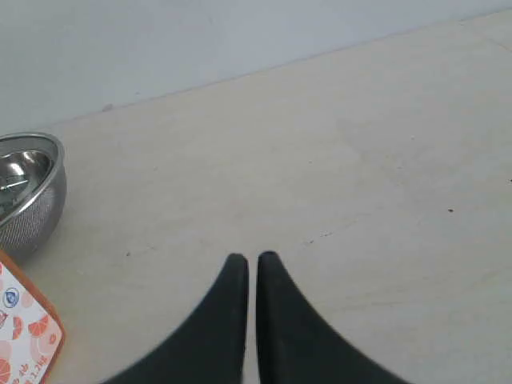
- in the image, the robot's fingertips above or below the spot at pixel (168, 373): above
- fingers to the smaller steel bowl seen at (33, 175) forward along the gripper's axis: 32.9 cm
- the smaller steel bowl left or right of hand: left
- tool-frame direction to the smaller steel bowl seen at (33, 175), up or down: down
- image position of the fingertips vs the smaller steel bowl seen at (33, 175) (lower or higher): lower
